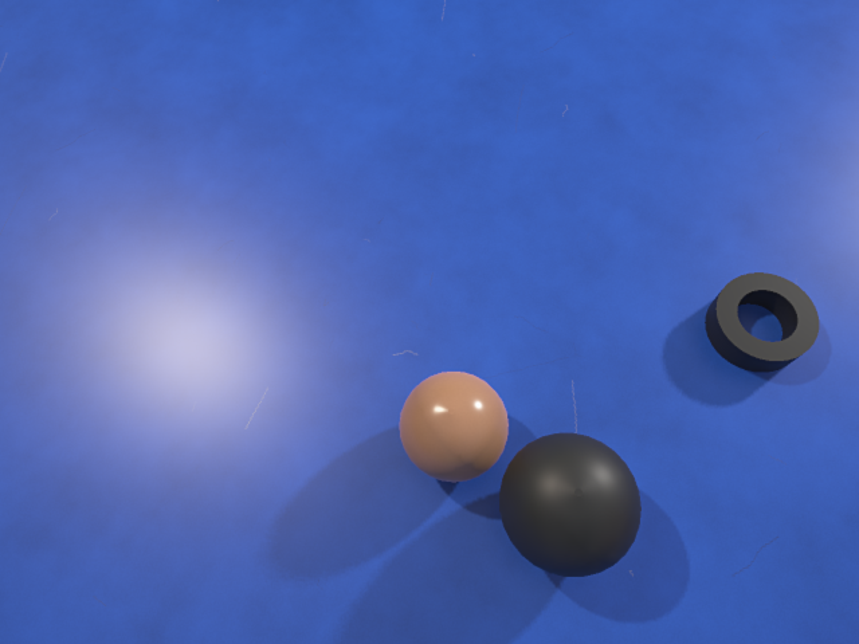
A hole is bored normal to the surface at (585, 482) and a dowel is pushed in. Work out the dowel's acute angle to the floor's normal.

10°.

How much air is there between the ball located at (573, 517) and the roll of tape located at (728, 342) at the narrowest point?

98mm.

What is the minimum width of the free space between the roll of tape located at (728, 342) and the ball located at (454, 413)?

131mm.

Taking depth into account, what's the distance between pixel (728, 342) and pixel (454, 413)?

164mm.

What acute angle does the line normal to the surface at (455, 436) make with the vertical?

25°.

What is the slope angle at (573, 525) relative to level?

23°.

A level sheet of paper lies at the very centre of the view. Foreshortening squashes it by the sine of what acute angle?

66°.

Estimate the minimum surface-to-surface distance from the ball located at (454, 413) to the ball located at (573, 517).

6mm.

